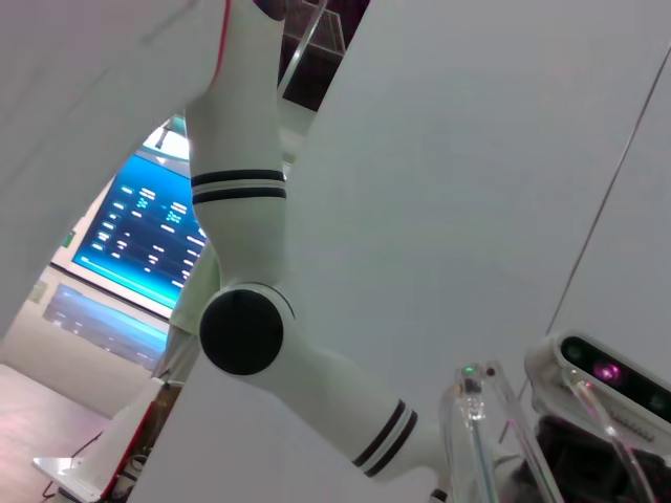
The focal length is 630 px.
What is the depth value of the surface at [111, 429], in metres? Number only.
1.605
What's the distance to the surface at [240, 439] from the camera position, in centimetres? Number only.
73.9
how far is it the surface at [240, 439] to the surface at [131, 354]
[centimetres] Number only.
263.5
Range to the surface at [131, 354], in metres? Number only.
3.185
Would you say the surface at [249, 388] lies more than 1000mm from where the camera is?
no
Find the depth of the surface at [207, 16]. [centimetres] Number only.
36.7
